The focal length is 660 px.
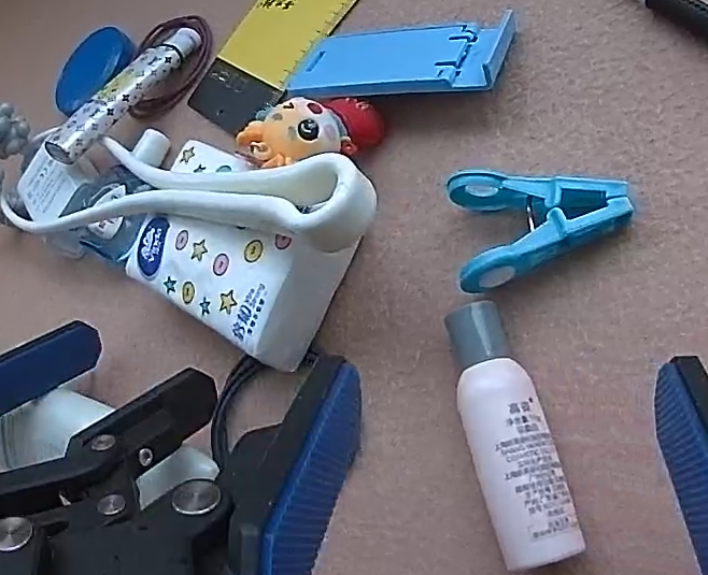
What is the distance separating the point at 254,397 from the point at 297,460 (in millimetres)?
125

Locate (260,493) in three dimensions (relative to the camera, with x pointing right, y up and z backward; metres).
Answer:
(-0.013, -0.028, -0.087)

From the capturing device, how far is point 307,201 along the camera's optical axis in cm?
17.4

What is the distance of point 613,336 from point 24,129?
10.96 inches

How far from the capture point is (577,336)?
17.3 centimetres

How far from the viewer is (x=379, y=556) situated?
184 millimetres

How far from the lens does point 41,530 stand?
0.266 ft

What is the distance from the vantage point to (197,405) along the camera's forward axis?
0.640ft

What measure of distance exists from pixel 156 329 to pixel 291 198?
10.0 centimetres

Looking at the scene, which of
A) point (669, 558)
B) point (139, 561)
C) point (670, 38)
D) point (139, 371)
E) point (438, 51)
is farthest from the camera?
point (139, 371)

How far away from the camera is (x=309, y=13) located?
0.25 m

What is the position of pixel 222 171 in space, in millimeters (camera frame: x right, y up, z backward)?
(-44, 37, -214)

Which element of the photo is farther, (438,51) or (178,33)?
(178,33)

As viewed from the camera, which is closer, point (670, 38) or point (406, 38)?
point (670, 38)

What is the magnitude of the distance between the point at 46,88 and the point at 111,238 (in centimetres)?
15.1

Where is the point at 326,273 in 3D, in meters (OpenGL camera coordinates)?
(-0.008, 0.004, -0.198)

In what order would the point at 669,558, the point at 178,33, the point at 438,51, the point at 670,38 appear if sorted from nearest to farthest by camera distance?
the point at 669,558
the point at 670,38
the point at 438,51
the point at 178,33

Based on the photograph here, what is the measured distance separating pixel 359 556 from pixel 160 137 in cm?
17.7

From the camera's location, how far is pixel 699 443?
0.298ft

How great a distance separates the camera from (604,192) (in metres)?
0.17

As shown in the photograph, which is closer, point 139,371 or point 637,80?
point 637,80

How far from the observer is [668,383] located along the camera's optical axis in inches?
4.30

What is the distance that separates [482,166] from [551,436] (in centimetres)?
8.5
